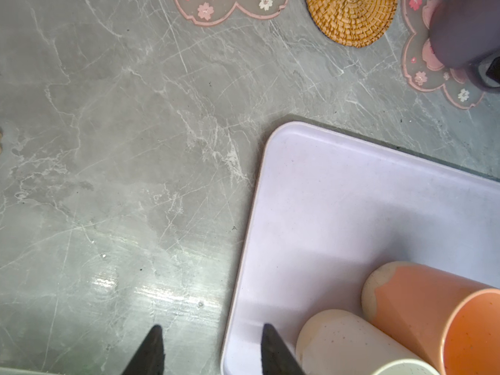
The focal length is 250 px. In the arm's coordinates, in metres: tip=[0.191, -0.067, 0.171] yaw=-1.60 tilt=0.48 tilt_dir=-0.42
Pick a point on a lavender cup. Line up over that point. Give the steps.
Lavender cup: at (484, 27)
Where the gripper would land: (183, 245)
Error right in the image ~ 0.281 m
Error up in the image ~ 0.196 m
Image right, in the arm's axes = (cos(yaw), sin(yaw)) = (cos(-1.60), sin(-1.60)) = (-0.029, -1.000)
Image up, in the arm's axes = (-sin(yaw), cos(yaw)) = (1.000, -0.029)
Move = error right * image right + error up * image up = 0.281 * (-0.029, -1.000) + 0.196 * (1.000, -0.029) = (0.188, -0.287) m
Target = tip + move = (0.191, -0.067) + (0.188, -0.287) = (0.379, -0.354) m
Distance to move = sqrt(0.188**2 + (-0.287)**2) = 0.343 m
Lined up already (within 0.02 m)? 0.343 >= 0.02, so no
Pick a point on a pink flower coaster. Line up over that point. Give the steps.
Pink flower coaster: at (422, 77)
Where the gripper would land: (183, 245)
Error right in the image ~ 0.275 m
Error up in the image ~ 0.173 m
Image right, in the arm's axes = (cos(yaw), sin(yaw)) = (cos(-1.60), sin(-1.60)) = (-0.029, -1.000)
Image up, in the arm's axes = (-sin(yaw), cos(yaw)) = (1.000, -0.029)
Move = error right * image right + error up * image up = 0.275 * (-0.029, -1.000) + 0.173 * (1.000, -0.029) = (0.165, -0.280) m
Target = tip + move = (0.191, -0.067) + (0.165, -0.280) = (0.356, -0.347) m
Distance to move = sqrt(0.165**2 + (-0.280)**2) = 0.325 m
Lined up already (within 0.02 m)? 0.325 >= 0.02, so no
